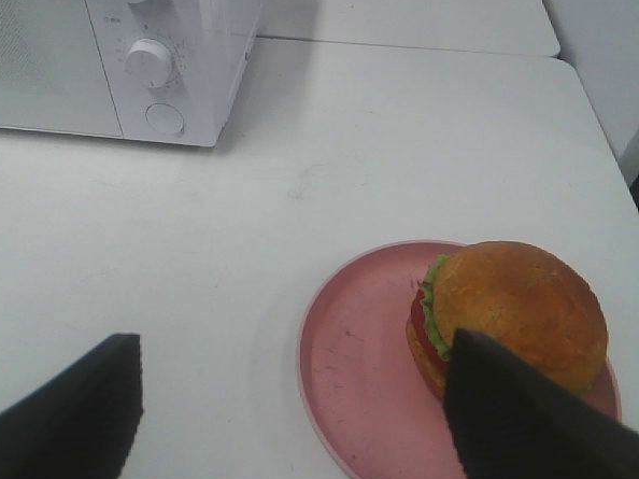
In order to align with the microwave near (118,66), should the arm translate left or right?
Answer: Left.
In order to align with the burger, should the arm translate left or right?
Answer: Right.
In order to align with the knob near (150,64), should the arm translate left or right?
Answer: Left.
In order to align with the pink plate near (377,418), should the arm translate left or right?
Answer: Right.
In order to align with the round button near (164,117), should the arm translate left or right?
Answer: Left.
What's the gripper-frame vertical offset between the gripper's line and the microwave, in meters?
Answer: Up 0.038 m.
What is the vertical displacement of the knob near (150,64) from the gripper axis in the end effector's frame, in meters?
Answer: Up 0.042 m.
